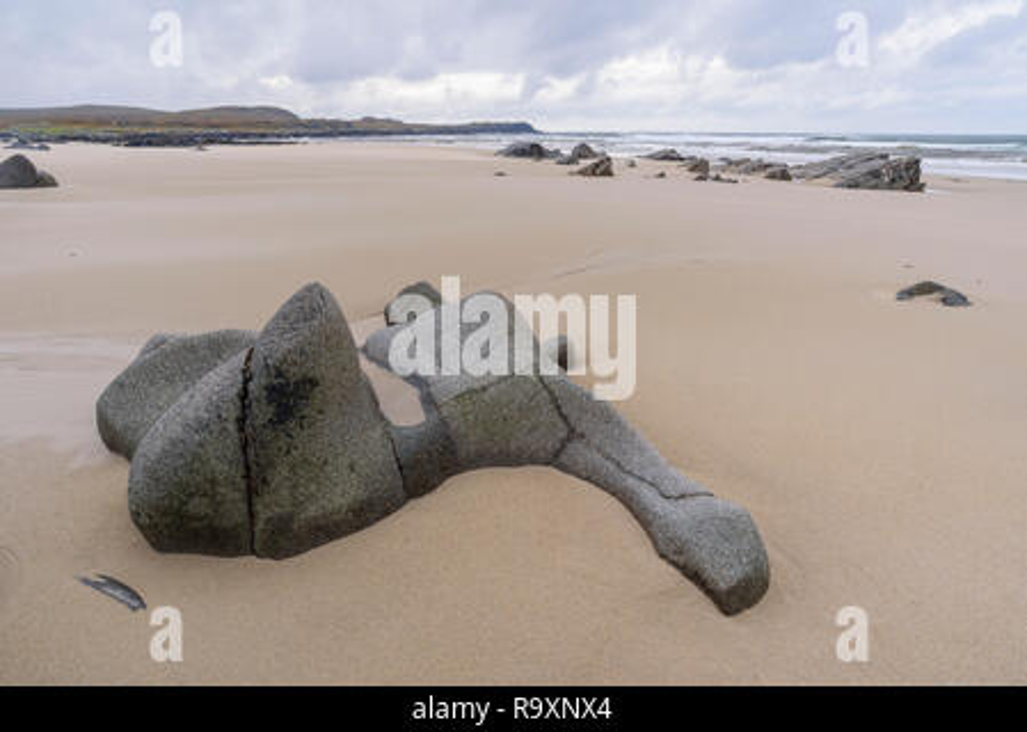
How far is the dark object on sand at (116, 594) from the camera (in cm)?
227.5
